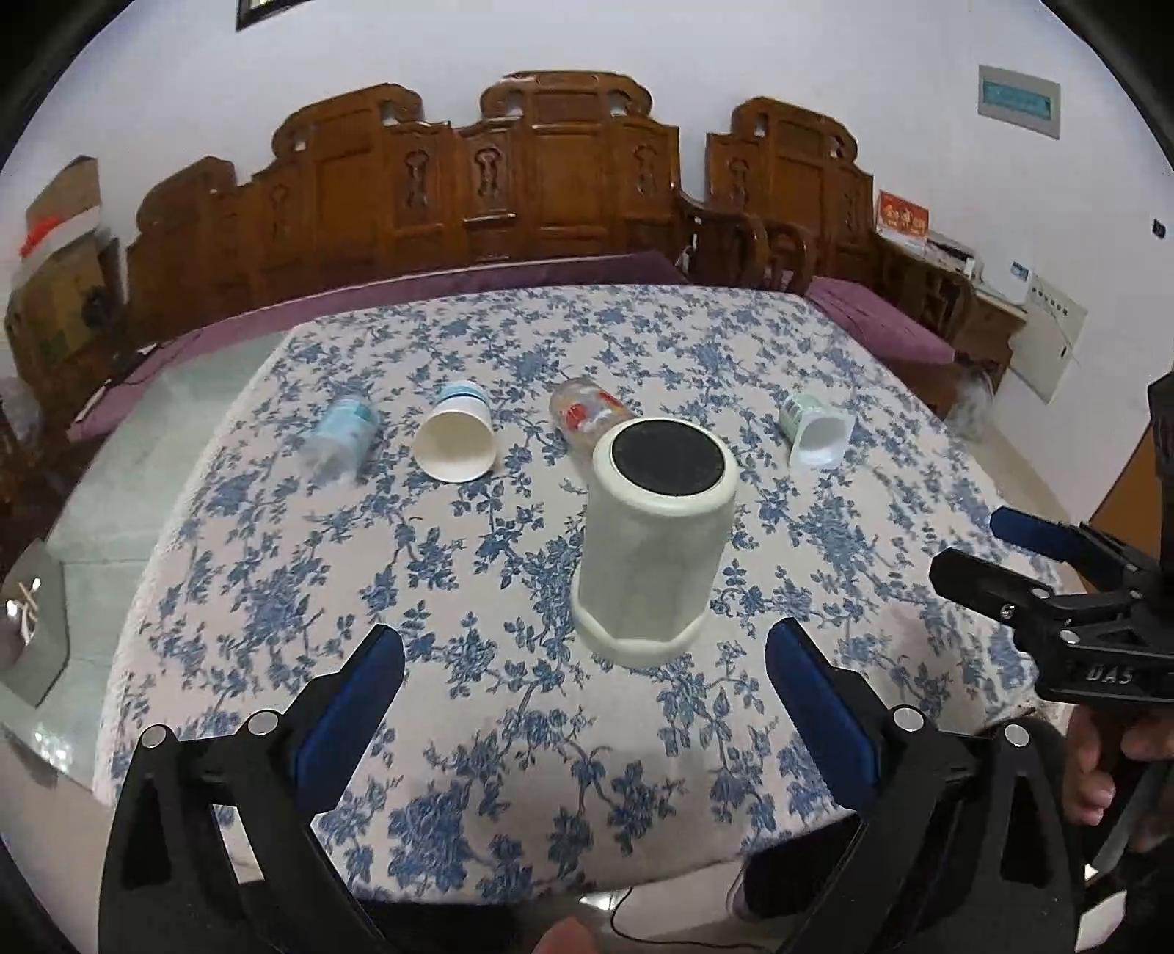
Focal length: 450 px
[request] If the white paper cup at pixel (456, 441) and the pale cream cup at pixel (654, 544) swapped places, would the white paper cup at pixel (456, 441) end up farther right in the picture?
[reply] yes
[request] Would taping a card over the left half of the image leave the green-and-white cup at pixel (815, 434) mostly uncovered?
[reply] yes
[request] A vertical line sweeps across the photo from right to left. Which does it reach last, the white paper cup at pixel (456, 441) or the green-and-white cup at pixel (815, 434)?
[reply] the white paper cup
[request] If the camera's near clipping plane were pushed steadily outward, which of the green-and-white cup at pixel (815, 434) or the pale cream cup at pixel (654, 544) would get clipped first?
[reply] the pale cream cup
